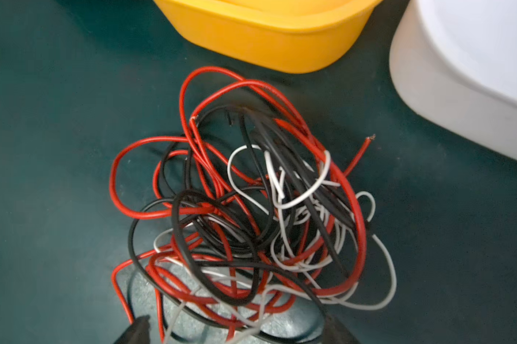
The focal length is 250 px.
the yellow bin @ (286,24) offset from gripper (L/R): 1 in right
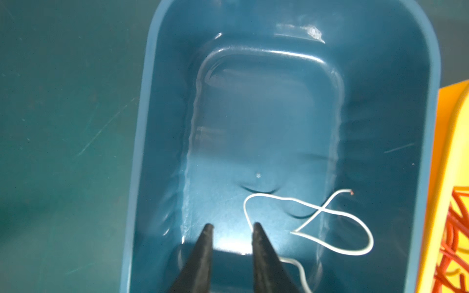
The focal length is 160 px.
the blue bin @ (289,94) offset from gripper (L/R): 2 in right
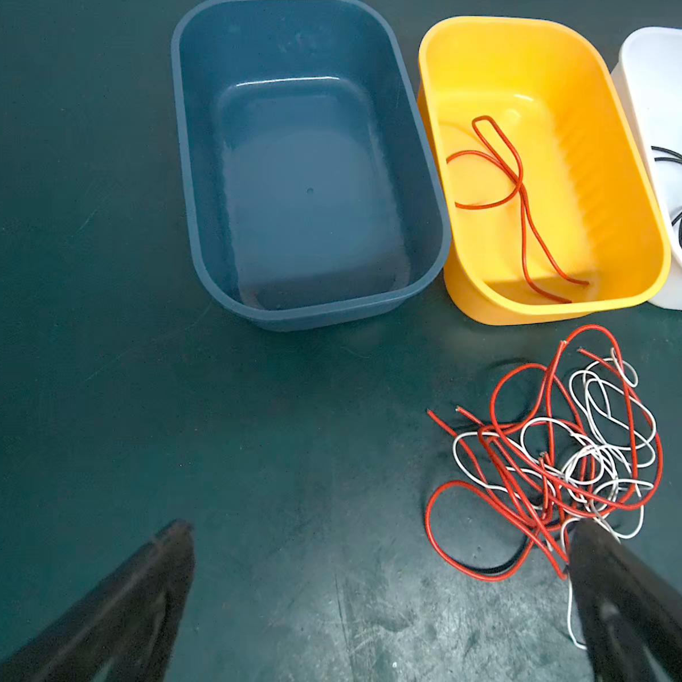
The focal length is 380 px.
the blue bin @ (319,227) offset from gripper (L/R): 2 in left
